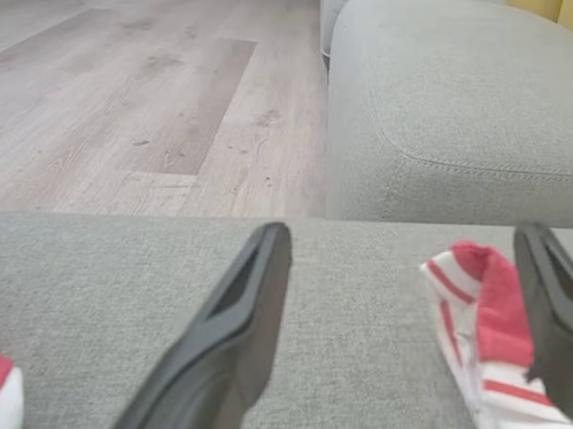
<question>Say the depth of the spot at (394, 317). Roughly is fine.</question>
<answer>25 cm or so.</answer>
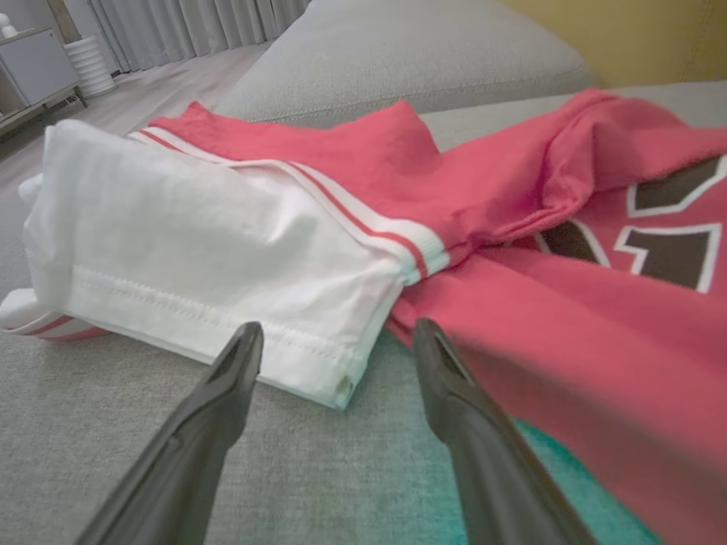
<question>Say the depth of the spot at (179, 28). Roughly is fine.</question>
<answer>310 cm or so.</answer>
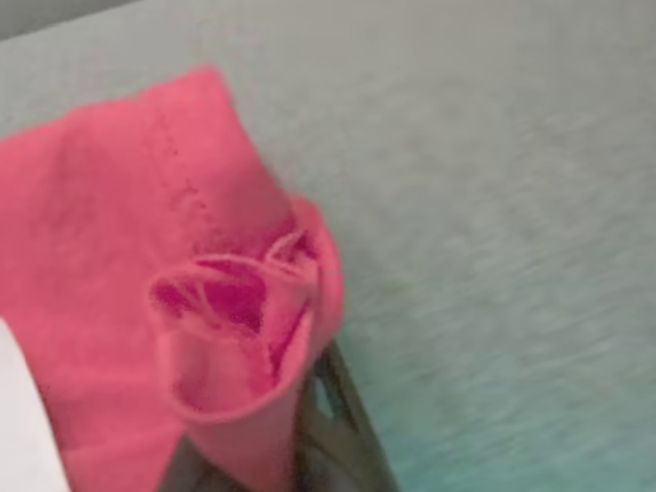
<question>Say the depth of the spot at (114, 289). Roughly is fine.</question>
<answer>12 cm or so.</answer>
